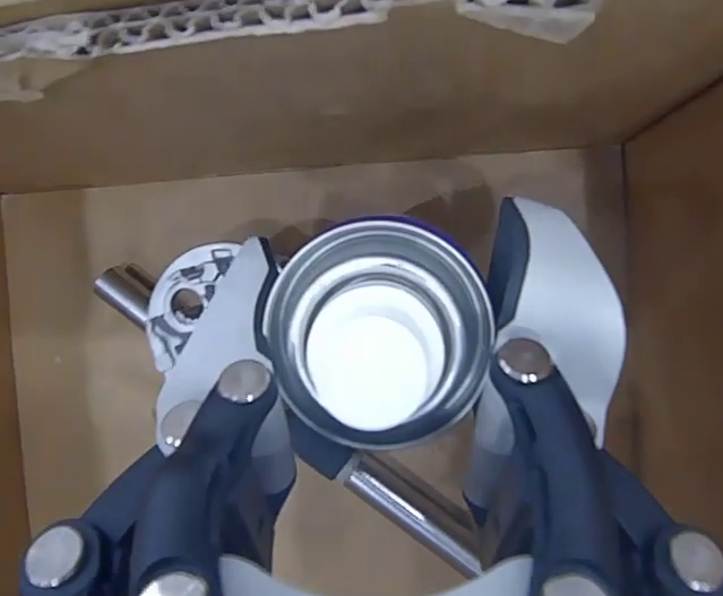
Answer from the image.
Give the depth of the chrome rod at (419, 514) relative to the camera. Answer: around 9.1 inches
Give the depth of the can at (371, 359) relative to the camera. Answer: around 3.8 inches
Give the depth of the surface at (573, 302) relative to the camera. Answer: around 3.8 inches
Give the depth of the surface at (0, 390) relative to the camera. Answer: around 11.0 inches
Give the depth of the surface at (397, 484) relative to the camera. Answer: around 9.3 inches
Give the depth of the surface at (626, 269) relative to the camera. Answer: around 8.3 inches
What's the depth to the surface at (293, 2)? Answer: around 3.0 inches
